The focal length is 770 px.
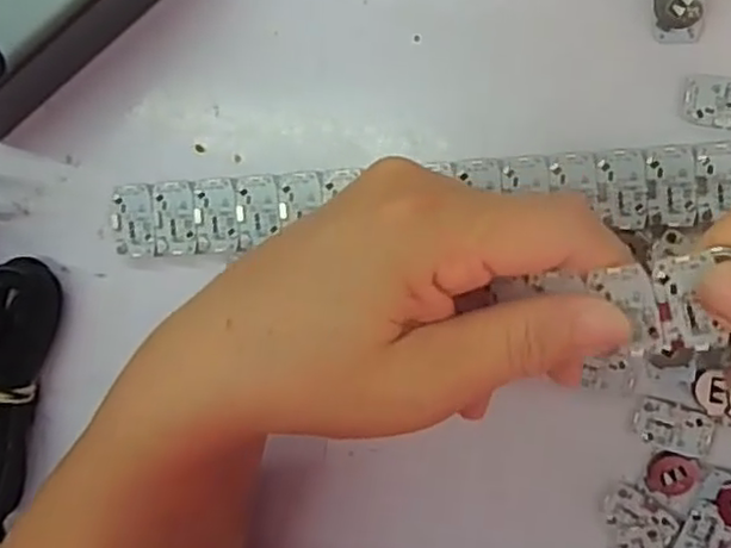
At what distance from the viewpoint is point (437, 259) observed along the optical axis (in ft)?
0.64

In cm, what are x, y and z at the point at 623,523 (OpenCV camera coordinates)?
(10.3, 9.8, 29.8)

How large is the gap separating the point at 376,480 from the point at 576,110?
173mm

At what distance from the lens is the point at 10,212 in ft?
1.17

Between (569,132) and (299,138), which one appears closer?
(569,132)

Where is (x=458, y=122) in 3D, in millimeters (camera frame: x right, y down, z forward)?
(38, -60, 296)

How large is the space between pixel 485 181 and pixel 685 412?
0.387 ft

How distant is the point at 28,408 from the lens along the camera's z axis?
0.35 meters

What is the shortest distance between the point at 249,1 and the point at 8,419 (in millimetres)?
201

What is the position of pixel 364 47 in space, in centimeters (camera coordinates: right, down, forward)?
(0.1, -9.0, 30.1)

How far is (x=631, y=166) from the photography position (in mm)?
276

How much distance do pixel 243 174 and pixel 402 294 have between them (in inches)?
5.64

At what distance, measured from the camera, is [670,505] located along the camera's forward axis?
0.29m

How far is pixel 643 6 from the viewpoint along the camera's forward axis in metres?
0.27

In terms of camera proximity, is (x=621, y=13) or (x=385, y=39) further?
(x=385, y=39)

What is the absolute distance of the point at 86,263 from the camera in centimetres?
35.0

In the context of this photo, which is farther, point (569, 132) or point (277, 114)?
point (277, 114)

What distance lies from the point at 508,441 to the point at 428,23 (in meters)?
0.17

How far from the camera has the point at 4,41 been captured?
0.28 meters

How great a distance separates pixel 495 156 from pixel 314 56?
0.08m

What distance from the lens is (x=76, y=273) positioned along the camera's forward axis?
35.1cm
